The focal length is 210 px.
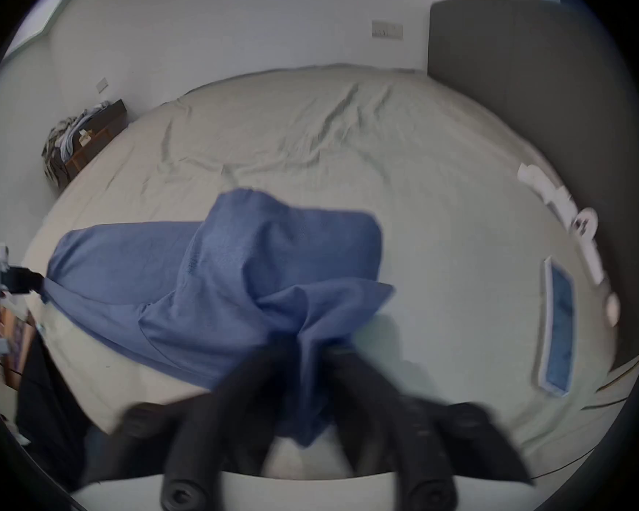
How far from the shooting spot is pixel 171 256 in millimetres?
187

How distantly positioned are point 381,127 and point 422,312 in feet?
1.088

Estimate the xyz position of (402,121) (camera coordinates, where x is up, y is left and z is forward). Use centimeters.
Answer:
(26.7, -17.1, 33.9)

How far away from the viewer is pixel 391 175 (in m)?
0.243

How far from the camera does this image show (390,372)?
13.0 cm

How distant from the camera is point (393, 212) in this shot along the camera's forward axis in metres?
0.208

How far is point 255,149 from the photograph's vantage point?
11.81 inches

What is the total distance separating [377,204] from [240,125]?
0.363 metres

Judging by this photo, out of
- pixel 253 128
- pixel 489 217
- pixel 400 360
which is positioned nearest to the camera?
pixel 400 360

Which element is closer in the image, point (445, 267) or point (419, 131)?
point (445, 267)

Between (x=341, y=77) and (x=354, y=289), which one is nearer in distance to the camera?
(x=354, y=289)

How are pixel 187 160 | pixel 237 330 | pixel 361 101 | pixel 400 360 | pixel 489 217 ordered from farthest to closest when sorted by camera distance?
pixel 361 101, pixel 187 160, pixel 489 217, pixel 400 360, pixel 237 330

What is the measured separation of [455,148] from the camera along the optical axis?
0.282m

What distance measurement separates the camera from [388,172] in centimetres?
24.5

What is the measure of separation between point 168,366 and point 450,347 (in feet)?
0.742

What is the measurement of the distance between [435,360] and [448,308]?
0.045 meters

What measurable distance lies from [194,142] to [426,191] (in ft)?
1.493

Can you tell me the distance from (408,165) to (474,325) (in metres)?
0.217

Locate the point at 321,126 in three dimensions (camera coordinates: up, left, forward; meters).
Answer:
(0.236, -0.006, 0.330)

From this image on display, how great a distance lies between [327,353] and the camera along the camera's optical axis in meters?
0.089

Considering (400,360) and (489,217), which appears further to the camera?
(489,217)

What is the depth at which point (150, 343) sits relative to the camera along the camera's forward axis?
11.2cm

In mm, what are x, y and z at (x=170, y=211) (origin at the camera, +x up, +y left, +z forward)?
(60, 208, 235)
